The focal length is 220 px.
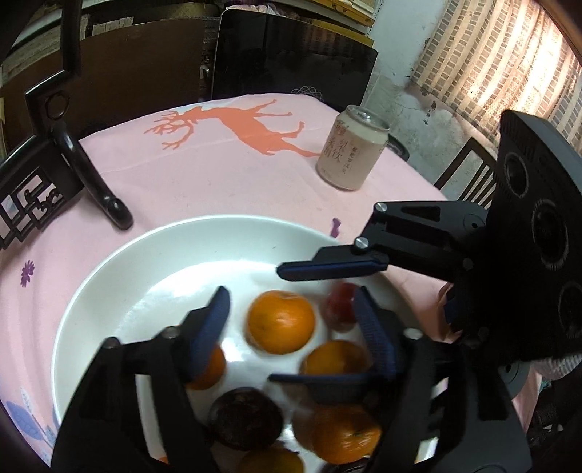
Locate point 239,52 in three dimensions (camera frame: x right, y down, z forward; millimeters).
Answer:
(-192, -668, 621)

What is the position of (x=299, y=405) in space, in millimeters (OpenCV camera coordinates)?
(5, 112, 112)

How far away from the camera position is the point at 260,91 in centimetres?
83.1

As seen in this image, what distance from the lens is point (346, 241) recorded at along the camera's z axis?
8.30 inches

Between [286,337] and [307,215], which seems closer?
[286,337]

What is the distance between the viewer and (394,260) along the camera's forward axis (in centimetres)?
10.9

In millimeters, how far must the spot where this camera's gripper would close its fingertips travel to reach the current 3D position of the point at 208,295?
56

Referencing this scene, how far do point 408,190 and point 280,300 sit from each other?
0.277 meters

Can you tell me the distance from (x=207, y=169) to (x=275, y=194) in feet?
0.256

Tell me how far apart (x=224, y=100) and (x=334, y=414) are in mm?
423

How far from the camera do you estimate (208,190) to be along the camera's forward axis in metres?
0.204

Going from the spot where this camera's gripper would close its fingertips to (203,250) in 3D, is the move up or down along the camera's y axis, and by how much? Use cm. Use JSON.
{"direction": "up", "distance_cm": 2.1}

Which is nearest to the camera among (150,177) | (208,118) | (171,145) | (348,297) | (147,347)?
(147,347)

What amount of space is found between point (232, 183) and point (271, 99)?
0.255 metres

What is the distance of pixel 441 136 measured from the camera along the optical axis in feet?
3.408

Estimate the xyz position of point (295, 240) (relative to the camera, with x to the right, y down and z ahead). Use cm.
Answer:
(0.3, 0.7, 16.2)

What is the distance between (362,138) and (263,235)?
144mm

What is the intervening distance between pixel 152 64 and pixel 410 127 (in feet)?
4.664

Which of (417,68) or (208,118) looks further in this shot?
(417,68)

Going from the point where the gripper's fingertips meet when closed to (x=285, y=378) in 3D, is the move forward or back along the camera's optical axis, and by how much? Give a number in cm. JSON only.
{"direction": "back", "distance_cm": 4.6}

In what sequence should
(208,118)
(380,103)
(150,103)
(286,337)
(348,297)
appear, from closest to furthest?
(286,337)
(348,297)
(208,118)
(150,103)
(380,103)

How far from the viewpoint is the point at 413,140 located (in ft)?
3.937

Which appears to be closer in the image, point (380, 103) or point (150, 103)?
point (150, 103)

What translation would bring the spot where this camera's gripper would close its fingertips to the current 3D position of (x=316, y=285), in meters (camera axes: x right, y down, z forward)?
(0.019, 0.006, 0.033)

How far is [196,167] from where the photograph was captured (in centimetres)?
21.8

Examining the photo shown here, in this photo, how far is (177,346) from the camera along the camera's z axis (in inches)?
2.63

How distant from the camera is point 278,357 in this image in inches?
5.12
